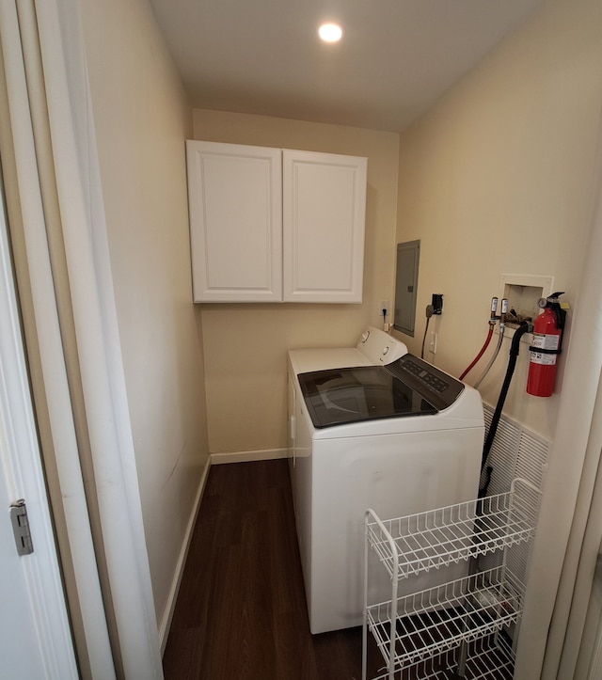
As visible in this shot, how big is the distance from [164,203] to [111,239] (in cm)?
62

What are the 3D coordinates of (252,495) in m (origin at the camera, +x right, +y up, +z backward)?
(-0.34, -1.10, -2.24)

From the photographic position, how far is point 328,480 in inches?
48.6

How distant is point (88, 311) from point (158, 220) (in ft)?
2.78

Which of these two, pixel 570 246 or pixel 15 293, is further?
pixel 570 246

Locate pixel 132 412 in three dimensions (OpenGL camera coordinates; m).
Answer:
(-0.56, -0.24, -1.06)

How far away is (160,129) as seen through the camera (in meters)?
1.41

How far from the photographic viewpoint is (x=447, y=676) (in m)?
1.19

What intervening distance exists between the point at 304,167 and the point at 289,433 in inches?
70.8

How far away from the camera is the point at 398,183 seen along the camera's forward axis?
242cm

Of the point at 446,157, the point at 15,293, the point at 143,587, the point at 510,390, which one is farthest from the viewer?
the point at 446,157

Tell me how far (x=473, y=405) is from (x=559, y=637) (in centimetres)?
74

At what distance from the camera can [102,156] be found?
90 cm

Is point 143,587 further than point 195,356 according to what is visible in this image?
No

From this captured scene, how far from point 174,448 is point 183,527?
53cm

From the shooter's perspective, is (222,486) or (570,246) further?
(222,486)

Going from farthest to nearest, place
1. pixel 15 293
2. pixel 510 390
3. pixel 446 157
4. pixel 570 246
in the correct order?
pixel 446 157, pixel 510 390, pixel 570 246, pixel 15 293

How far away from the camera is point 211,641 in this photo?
1.35 metres

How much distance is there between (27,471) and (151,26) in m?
1.69

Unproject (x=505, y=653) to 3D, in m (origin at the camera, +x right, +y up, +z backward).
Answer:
(0.85, -1.31, -1.32)

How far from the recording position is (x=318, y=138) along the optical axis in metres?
2.27

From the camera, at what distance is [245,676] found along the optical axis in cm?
124

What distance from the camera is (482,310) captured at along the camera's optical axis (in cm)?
156
